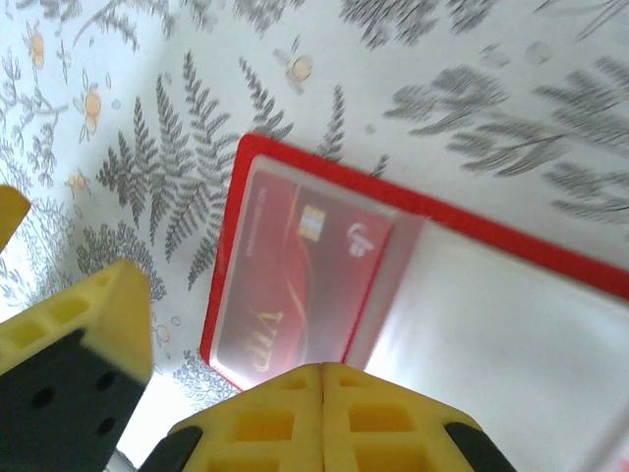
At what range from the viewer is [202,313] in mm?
178

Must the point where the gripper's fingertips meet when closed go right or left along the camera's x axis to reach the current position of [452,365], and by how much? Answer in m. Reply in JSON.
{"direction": "right", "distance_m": 0.040}

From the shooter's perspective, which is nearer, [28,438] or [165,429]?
[28,438]

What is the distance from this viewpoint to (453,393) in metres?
0.117

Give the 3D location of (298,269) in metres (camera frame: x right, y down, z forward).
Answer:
(-0.007, 0.012, 0.136)

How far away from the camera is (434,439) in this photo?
2.33 inches

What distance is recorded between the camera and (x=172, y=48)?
0.161 metres

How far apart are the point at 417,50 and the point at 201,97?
0.292 feet

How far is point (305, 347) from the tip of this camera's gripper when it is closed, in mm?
49

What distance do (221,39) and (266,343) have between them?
0.391ft

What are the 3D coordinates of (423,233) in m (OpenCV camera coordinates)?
(0.031, -0.001, 0.114)

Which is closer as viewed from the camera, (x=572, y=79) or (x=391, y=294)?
(x=572, y=79)

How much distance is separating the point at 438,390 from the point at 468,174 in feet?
0.220

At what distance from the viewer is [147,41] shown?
0.168 meters

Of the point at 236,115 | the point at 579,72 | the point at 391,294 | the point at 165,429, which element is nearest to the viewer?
the point at 579,72

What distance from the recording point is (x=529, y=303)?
10.4 cm

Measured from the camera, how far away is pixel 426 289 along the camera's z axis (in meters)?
0.116

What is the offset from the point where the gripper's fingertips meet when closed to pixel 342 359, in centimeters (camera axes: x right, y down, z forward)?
(0.8, 0.8, 4.1)

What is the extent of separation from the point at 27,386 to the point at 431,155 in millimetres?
126

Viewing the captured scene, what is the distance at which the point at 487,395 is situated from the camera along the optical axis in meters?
0.112

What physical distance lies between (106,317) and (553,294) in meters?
0.127

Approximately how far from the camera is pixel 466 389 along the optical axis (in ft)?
0.378

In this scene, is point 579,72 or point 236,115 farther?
point 236,115

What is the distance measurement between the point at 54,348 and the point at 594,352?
143mm

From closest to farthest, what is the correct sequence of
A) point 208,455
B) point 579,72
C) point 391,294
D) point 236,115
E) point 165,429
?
1. point 208,455
2. point 579,72
3. point 391,294
4. point 236,115
5. point 165,429

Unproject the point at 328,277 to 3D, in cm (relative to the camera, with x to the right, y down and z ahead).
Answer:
(0.4, 1.4, 13.1)

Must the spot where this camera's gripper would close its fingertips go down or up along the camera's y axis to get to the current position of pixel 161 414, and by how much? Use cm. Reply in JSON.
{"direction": "down", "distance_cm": 6.2}
